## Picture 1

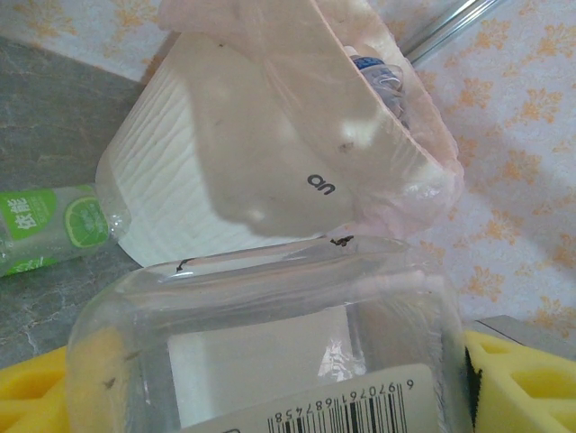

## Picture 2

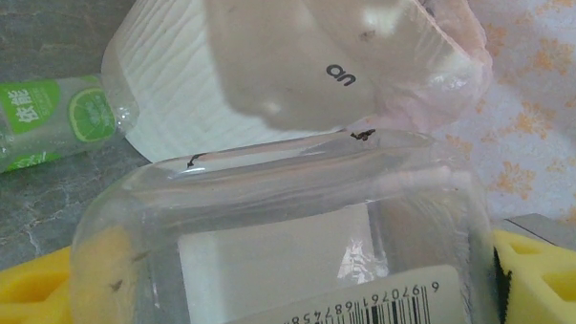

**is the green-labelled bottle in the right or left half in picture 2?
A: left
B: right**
A: left

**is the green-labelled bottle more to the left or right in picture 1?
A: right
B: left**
B: left

